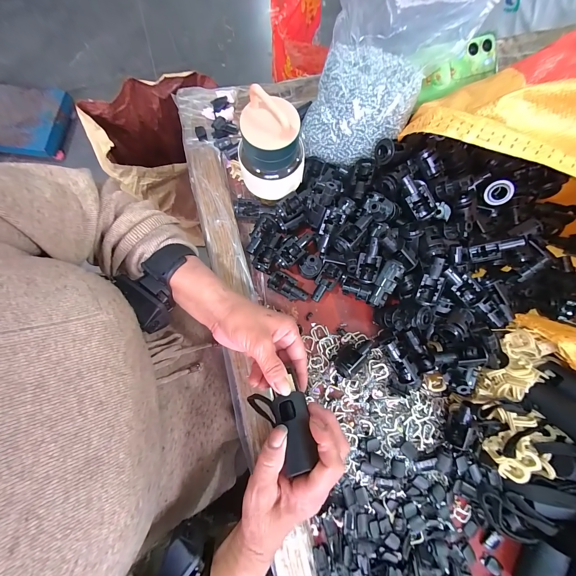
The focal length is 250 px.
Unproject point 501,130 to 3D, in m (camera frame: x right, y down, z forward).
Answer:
(0.197, -0.144, 0.233)

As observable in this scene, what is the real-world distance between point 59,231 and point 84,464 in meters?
0.189

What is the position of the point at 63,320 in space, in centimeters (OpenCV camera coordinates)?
(-15.8, 2.3, 17.8)

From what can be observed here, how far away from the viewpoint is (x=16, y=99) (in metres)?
1.088

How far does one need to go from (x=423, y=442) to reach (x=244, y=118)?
40.7 cm

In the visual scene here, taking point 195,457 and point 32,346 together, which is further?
point 195,457

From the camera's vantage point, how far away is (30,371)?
0.156m

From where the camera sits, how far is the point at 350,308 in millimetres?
335

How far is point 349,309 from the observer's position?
1.099ft

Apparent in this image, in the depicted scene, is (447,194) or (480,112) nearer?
(480,112)

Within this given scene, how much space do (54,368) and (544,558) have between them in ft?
1.604

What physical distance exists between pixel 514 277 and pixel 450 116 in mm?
201

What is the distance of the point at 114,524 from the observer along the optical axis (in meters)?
0.164

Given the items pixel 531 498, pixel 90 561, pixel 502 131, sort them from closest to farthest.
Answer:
pixel 90 561, pixel 502 131, pixel 531 498

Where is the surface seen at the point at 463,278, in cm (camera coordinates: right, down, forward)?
(19.4, -1.0, 28.0)

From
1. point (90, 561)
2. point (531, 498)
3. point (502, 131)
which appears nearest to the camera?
point (90, 561)

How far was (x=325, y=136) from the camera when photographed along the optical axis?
0.309m

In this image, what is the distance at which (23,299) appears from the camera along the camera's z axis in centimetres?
16.7

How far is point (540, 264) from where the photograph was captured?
12.12 inches

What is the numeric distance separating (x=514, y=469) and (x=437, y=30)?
0.477m

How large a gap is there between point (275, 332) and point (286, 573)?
260 mm

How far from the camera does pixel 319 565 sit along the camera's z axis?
0.277 m

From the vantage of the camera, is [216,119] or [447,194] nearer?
[447,194]
